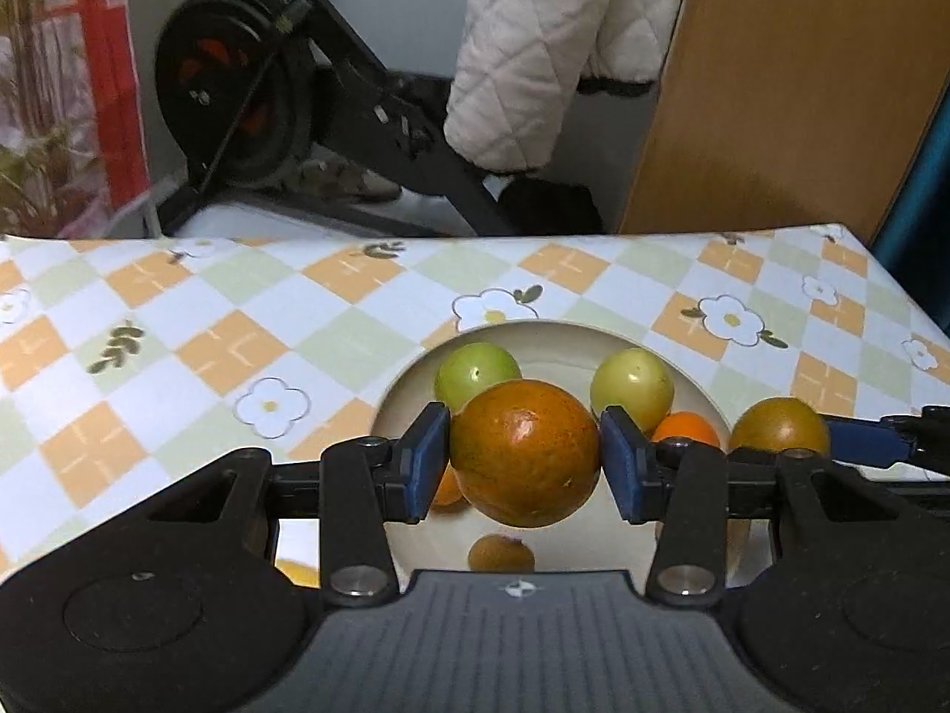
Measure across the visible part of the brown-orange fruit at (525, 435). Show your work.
Physical span: about 4.0 cm
Edges: (525, 379), (525, 528)
Apparent span = 528 - 379 = 149 px
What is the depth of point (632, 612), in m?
0.055
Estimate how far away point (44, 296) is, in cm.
29.9
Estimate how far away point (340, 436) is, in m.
0.279
